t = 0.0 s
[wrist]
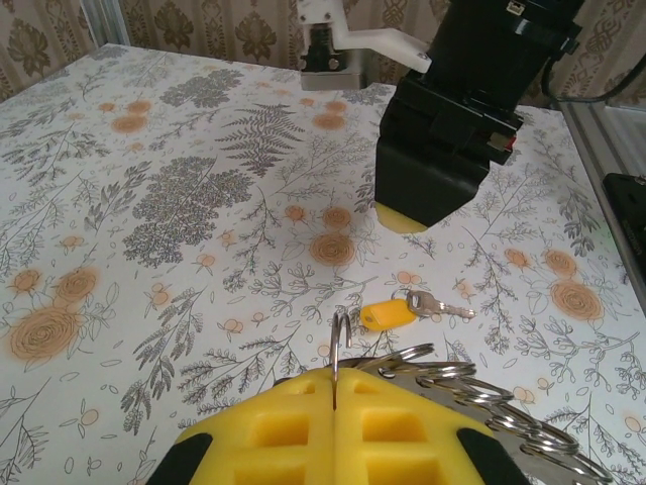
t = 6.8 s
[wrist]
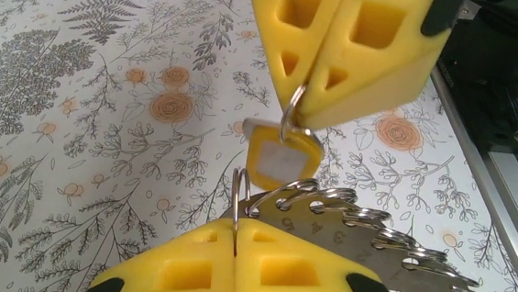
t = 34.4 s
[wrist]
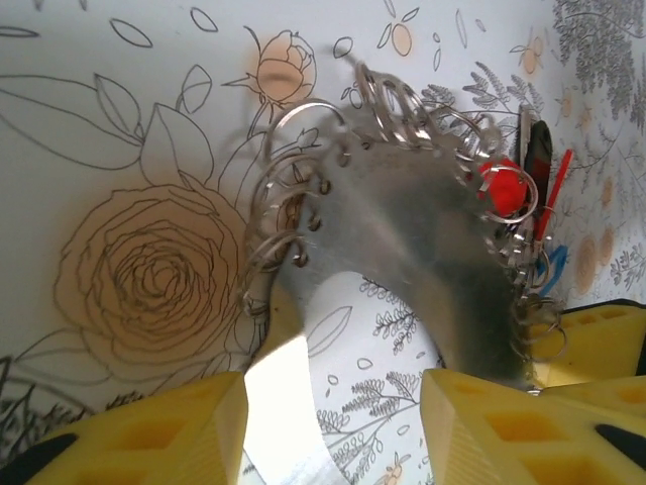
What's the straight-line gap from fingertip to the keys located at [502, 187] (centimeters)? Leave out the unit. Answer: 11.1
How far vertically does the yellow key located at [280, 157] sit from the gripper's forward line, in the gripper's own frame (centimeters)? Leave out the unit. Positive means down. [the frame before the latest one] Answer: -1.2
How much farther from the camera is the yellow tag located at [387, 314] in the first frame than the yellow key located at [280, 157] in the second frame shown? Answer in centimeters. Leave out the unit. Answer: 17.7
